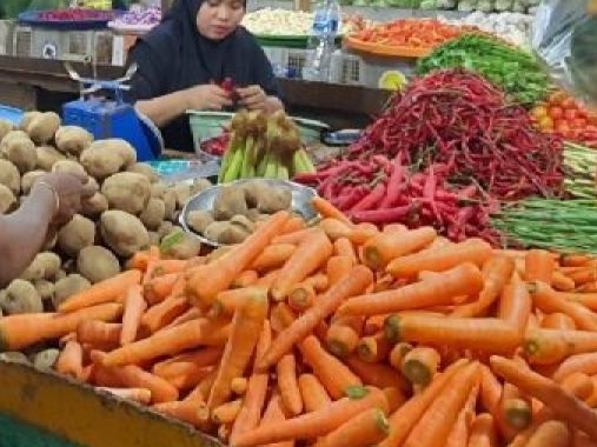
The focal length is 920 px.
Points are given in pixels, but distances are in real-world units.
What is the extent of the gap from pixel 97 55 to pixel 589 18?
5.83 meters

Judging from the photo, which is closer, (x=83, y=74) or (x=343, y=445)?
(x=343, y=445)

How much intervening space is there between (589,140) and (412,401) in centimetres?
245

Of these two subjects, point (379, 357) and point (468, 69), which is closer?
point (379, 357)

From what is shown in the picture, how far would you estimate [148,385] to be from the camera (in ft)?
6.66

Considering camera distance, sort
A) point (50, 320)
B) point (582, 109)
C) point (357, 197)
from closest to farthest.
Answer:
point (50, 320) → point (357, 197) → point (582, 109)

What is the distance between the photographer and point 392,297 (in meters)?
2.00

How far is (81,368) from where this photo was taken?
2.13 m

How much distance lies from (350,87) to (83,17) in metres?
2.77

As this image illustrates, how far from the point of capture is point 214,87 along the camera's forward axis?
3989mm

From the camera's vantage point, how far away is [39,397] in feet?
6.93

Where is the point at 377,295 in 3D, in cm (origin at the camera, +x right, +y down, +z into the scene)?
(16, 15, 201)

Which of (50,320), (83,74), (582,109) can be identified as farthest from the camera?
(83,74)

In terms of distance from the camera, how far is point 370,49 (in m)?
6.07

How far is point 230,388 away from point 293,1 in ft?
24.1

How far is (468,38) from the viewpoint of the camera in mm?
5085

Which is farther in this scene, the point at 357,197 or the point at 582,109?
the point at 582,109

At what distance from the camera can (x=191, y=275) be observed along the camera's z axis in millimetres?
2144

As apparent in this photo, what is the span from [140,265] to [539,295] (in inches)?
40.2

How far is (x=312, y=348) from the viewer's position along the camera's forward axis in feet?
6.65

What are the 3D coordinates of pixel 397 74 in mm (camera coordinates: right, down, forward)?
(520, -800, 5017)

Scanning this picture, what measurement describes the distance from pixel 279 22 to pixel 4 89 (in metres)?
2.24

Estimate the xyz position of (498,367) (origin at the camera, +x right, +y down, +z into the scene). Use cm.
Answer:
(37, 27, 186)
